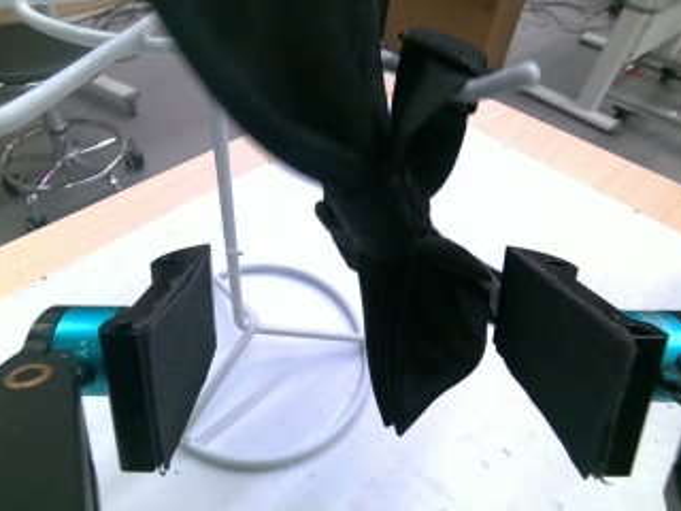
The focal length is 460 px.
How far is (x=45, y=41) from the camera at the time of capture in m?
0.999

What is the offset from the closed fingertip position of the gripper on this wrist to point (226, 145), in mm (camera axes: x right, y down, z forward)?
(-46, -49, 60)

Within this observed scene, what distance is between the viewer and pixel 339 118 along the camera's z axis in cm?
7.7

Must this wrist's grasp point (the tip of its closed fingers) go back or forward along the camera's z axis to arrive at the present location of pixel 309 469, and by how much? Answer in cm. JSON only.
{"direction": "forward", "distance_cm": 12.2}

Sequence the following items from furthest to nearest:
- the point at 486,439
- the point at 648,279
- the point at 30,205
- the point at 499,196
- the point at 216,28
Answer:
the point at 30,205 → the point at 499,196 → the point at 648,279 → the point at 486,439 → the point at 216,28

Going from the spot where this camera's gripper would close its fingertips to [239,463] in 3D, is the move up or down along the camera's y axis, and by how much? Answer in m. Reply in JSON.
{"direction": "down", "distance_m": 0.098}

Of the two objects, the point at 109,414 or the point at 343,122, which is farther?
the point at 109,414

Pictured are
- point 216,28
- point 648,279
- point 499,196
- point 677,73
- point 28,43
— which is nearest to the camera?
point 216,28

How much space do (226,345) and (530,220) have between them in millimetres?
264

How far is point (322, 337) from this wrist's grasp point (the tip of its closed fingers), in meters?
0.182

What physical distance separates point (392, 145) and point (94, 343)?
0.203ft

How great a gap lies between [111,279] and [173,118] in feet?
4.836

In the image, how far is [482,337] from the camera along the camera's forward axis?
11.6 centimetres

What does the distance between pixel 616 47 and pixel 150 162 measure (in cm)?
168.0

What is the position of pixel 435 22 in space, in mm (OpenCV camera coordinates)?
(384, -955, 1913)

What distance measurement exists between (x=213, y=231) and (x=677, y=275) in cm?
35.1

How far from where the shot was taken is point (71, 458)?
0.157 feet

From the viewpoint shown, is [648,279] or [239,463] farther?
[648,279]

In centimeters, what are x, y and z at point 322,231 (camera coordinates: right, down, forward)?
(-1.5, -1.9, 35.6)

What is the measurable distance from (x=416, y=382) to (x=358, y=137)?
0.241 ft

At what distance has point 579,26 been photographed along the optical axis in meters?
2.586

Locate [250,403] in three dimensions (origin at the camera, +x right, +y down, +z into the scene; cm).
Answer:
(-5.1, 8.3, 25.6)

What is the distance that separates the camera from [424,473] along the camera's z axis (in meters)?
0.241

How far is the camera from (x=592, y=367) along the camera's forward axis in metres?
0.075

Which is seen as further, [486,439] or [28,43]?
[28,43]

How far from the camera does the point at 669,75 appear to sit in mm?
2167

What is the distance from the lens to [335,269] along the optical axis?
33.1 centimetres
